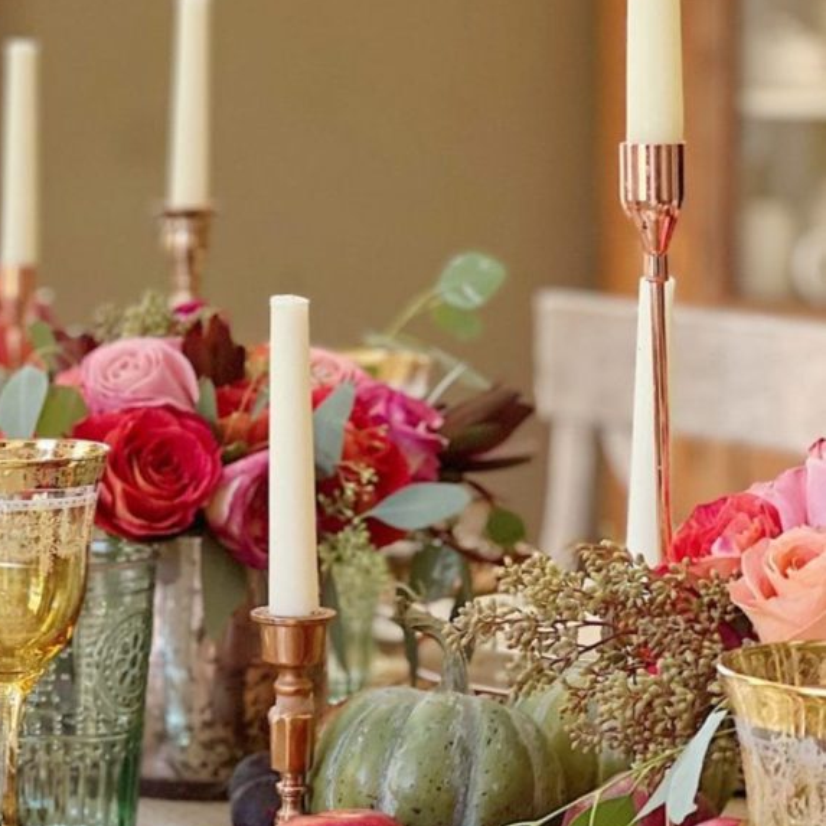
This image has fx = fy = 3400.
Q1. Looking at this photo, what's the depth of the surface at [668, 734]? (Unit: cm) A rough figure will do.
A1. I'd say 116 cm.

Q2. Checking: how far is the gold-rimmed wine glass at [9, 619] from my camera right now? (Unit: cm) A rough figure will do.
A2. Maybe 139 cm.

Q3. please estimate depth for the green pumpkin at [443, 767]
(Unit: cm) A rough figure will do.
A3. The green pumpkin at [443, 767] sits about 138 cm away.

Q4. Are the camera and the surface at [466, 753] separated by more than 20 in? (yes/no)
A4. Yes

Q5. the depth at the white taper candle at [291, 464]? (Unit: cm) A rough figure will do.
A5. I'd estimate 136 cm.

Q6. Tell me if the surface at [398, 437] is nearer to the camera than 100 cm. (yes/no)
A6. No

